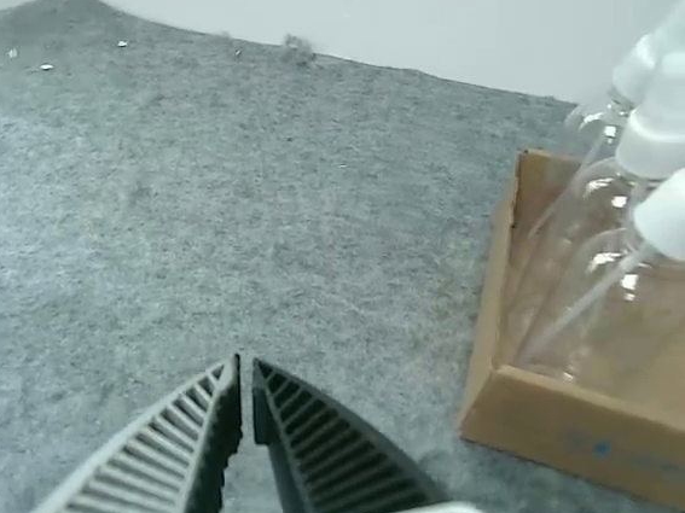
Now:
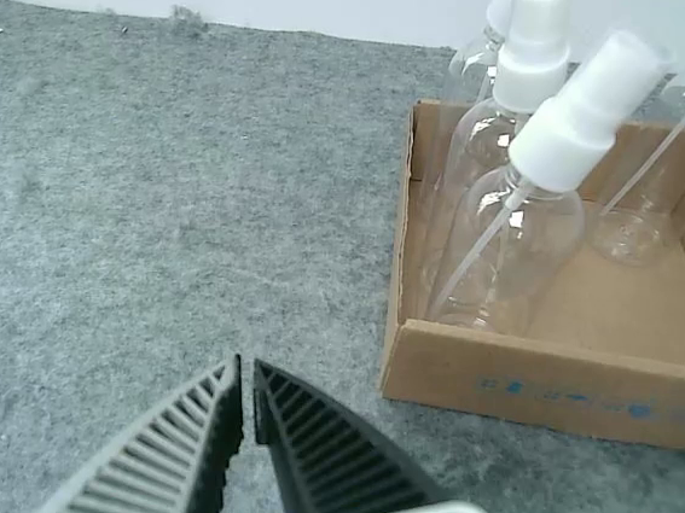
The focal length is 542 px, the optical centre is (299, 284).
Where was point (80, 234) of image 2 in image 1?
[181, 241]
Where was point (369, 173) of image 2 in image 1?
[462, 213]
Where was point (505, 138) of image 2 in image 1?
[621, 199]
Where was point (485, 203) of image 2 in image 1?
[597, 261]
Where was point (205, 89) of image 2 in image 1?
[309, 116]
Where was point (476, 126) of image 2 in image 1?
[593, 183]
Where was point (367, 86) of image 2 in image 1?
[467, 128]
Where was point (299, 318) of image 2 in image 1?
[382, 347]
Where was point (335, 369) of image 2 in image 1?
[414, 403]
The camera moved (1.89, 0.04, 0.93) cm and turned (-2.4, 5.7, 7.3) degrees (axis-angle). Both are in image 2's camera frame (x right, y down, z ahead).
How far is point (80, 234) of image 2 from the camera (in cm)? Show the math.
Same point in image 1: (181, 241)
Lens distortion: small
With the camera's turn undone = (181, 241) rotated by (2.4, -5.7, -7.3) degrees = (116, 236)
Disparity in x = 116 - 80 = 36 px
Pixels from centre = 116 - 299 = -183 px
Depth = (focal length × move right - pixels from centre × move ahead) / disparity = (542 × 1.89 - (-183) × 0.93) / 36 = (1024.38 - (-170.19)) / 36 = 1194.57 / 36 = 33.2 cm
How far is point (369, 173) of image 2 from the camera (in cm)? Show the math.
Same point in image 1: (462, 213)
Lens distortion: small
With the camera's turn undone = (462, 213) rotated by (2.4, -5.7, -7.3) degrees = (394, 175)
Disparity in x = 394 - 369 = 25 px
Pixels from centre = 394 - 299 = 95 px
Depth = (focal length × move right - pixels from centre × move ahead) / disparity = (542 × 1.89 - 95 × 0.93) / 25 = (1024.38 - 88.35) / 25 = 936.03 / 25 = 37.4 cm
